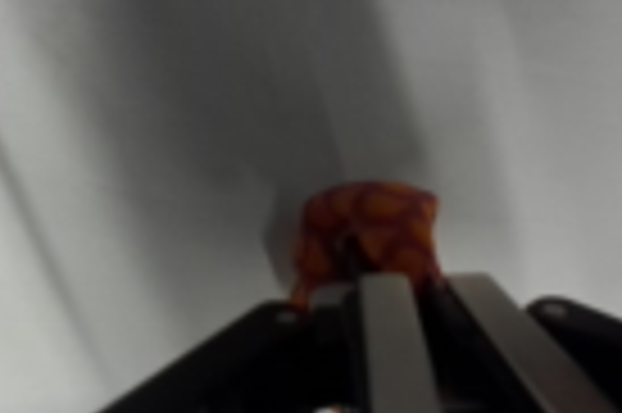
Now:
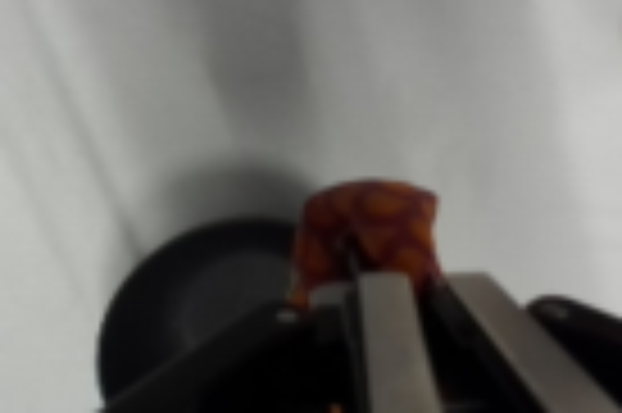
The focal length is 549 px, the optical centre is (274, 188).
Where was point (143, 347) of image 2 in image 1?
out of view
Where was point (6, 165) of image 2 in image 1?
out of view
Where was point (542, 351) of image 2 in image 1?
on the gripper
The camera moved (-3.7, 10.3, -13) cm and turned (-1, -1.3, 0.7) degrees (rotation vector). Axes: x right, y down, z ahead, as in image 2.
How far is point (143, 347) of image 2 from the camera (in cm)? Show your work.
Match in image 1: out of view, so can't triangulate
Depth by eye: about 33.5 cm
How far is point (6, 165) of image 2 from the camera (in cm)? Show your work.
Match in image 1: out of view, so can't triangulate
Depth by eye: about 33.7 cm
